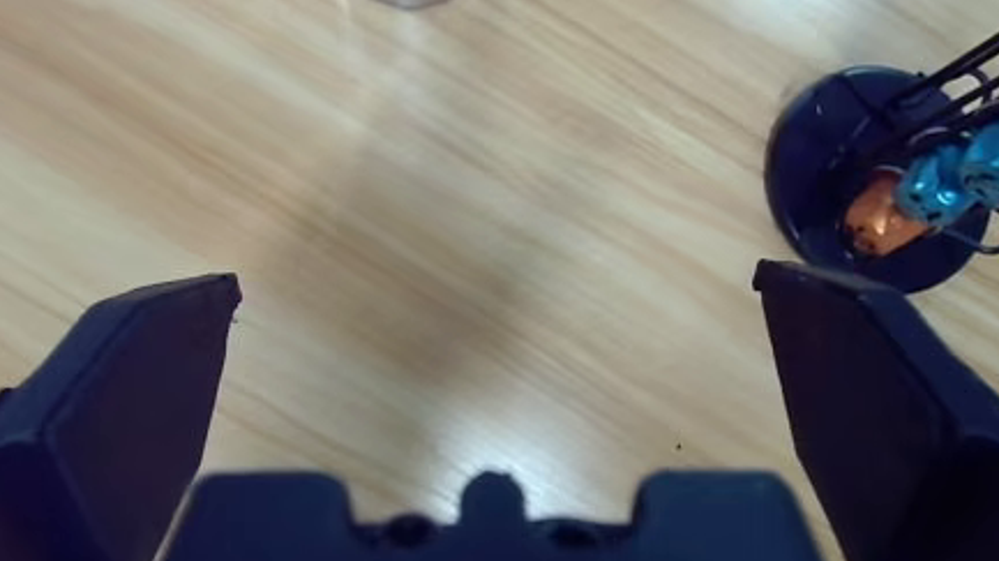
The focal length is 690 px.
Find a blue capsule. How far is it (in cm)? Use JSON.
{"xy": [933, 195], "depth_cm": 25.3}
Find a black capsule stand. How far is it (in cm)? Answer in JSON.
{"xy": [861, 118], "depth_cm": 32.2}
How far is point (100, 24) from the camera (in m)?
0.300
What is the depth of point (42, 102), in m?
0.293
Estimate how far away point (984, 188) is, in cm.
23.0
